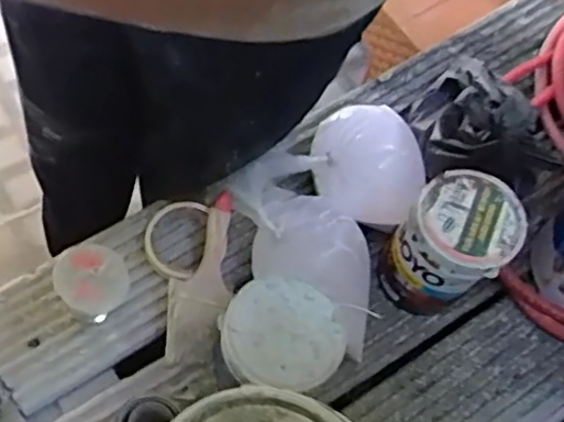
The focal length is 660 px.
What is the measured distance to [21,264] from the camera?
4.206 feet

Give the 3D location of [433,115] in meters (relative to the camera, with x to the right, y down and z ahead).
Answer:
(0.172, -0.107, 0.809)

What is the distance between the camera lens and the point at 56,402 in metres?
0.70

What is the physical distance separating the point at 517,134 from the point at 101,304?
46.1cm

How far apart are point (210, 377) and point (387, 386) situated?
198 mm

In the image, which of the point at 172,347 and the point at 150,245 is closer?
the point at 172,347

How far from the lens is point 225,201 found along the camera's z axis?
0.77 meters

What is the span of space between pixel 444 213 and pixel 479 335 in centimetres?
19.0

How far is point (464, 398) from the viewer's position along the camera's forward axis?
2.426 feet

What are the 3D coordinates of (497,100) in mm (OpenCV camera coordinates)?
(220, -112, 738)

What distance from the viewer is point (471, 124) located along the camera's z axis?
76.7 cm

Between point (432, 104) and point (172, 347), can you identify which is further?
point (432, 104)

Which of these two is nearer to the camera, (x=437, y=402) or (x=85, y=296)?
(x=85, y=296)

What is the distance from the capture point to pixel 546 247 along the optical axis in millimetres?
770

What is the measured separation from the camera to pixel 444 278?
68.7 cm

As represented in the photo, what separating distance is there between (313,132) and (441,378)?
0.33m

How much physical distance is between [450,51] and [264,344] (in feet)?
1.77

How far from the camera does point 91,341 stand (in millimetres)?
717

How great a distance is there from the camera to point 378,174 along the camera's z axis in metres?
0.77

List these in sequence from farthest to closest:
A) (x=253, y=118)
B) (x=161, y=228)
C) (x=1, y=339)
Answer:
(x=161, y=228) → (x=1, y=339) → (x=253, y=118)

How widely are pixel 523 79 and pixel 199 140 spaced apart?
19.38 inches

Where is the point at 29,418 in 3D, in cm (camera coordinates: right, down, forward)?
(-27.4, 22.4, 67.7)

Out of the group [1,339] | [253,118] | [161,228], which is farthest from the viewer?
[161,228]
